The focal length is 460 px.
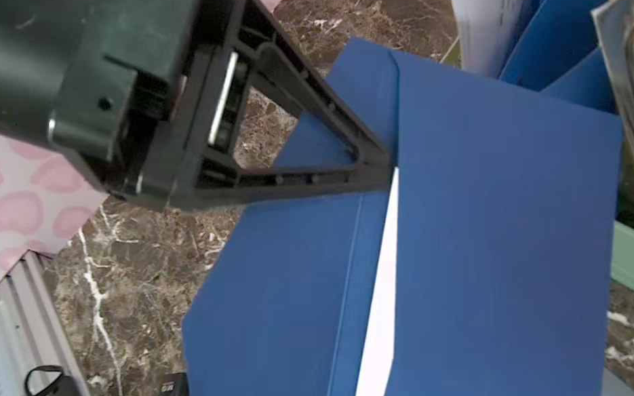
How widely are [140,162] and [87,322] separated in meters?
0.543

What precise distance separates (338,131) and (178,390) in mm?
380

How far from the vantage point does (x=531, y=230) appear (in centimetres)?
18.2

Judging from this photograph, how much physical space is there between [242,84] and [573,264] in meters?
0.147

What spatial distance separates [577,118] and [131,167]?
178 millimetres

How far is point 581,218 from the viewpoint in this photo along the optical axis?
18.7cm

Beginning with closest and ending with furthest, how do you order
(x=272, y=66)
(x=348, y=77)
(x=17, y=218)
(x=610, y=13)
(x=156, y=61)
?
(x=156, y=61) → (x=272, y=66) → (x=348, y=77) → (x=610, y=13) → (x=17, y=218)

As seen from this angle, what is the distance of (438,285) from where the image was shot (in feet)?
0.563

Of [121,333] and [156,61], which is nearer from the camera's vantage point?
[156,61]

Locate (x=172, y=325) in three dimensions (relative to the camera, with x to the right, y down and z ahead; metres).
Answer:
(-0.165, 0.136, 0.529)

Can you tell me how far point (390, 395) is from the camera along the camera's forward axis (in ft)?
0.532

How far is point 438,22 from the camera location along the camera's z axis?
547 millimetres

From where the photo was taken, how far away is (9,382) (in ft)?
1.955

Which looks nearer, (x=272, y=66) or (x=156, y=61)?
(x=156, y=61)

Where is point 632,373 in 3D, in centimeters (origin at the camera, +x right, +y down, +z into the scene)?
(23.6, 12.2, 33.6)

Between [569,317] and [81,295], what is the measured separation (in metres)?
0.601

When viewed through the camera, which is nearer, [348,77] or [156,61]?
[156,61]

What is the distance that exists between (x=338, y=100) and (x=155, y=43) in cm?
7.2

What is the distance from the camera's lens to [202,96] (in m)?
0.126

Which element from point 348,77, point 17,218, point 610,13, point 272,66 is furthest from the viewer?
point 17,218

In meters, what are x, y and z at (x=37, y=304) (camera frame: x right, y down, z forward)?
(-0.381, 0.135, 0.633)

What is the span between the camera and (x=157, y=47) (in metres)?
0.106

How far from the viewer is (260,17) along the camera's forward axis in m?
0.137
